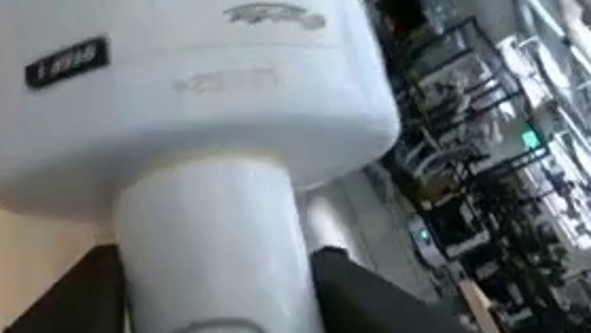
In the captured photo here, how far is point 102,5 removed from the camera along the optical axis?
92mm

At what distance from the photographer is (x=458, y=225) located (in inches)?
190.27

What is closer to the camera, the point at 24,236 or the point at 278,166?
the point at 278,166

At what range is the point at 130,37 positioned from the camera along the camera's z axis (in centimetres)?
9.0

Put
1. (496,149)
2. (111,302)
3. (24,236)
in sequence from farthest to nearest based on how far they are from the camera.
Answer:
(496,149)
(24,236)
(111,302)

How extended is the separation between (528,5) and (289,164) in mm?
5130

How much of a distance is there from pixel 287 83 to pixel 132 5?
2.4 cm

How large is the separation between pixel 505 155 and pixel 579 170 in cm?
43.3

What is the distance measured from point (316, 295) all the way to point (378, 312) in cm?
1.5

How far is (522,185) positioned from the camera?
479.4 cm

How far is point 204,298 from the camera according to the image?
8.8 centimetres

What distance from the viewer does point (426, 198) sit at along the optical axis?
4927 millimetres

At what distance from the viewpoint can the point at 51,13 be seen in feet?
0.30

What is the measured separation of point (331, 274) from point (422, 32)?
5.20m

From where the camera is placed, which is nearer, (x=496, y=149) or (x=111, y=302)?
(x=111, y=302)

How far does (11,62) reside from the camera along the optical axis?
9.2cm

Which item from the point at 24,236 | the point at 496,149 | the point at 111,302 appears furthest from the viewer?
the point at 496,149

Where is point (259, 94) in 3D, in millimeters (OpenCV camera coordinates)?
(-5, -9, 91)

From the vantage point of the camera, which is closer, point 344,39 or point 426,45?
point 344,39

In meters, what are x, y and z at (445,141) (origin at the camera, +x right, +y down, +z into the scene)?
(1.007, -0.177, 5.026)

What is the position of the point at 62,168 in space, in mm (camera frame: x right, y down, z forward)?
(-32, 0, 89)

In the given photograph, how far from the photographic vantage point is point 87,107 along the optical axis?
3.47 inches
